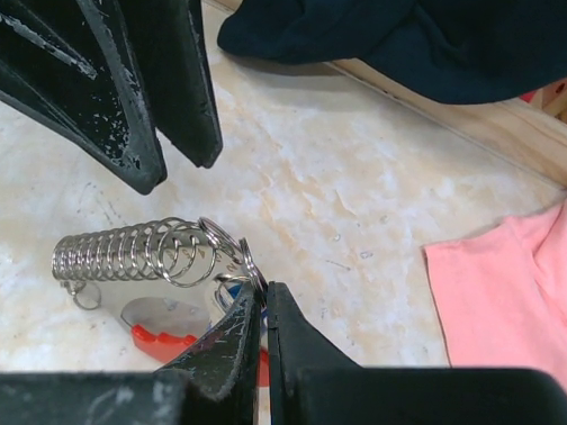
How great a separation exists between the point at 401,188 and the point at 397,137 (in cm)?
5.4

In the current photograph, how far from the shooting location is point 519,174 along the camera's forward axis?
0.42 m

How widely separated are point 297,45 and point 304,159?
0.09 m

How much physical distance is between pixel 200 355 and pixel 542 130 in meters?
0.40

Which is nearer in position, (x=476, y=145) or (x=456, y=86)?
(x=456, y=86)

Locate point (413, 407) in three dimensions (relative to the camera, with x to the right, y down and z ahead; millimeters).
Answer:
(10, 14, 32)

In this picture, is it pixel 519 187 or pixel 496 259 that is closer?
pixel 496 259

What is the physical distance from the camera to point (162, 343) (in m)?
0.20

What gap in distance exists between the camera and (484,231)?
0.37 m

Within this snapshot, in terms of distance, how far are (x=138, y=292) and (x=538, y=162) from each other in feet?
1.29

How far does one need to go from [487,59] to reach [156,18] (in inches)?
10.73

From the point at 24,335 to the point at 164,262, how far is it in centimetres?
13.9

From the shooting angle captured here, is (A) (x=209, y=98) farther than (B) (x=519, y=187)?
No

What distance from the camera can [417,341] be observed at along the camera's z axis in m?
0.31

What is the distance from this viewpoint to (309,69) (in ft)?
1.33

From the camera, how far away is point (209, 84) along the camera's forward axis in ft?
0.52

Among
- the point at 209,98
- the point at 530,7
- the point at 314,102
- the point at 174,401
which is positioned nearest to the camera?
the point at 174,401

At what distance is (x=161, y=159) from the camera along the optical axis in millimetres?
133

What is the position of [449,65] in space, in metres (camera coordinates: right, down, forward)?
(0.134, -0.118, 0.361)

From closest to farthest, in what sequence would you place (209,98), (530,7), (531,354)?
1. (209,98)
2. (530,7)
3. (531,354)

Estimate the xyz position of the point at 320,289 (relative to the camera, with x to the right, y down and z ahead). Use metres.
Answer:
(0.025, 0.053, 0.302)

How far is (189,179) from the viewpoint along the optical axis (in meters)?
0.31

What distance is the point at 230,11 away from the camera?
404 millimetres
